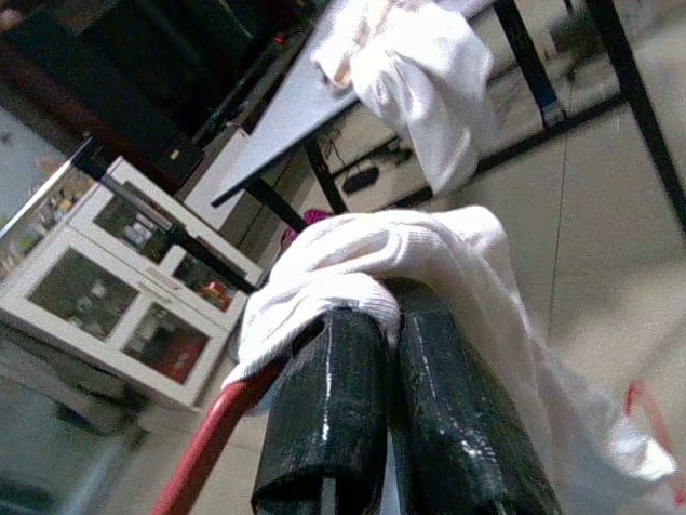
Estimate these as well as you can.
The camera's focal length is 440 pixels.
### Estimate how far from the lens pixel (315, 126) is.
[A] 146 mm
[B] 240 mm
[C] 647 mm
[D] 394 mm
[C] 647 mm

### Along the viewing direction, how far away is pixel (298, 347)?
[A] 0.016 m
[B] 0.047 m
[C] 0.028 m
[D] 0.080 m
[D] 0.080 m

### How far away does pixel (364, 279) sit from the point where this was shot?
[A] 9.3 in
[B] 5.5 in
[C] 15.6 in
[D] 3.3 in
[D] 3.3 in

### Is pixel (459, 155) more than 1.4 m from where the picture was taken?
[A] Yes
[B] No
[B] No

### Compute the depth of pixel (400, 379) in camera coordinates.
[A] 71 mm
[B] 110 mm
[A] 71 mm

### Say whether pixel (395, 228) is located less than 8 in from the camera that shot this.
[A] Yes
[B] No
[A] Yes

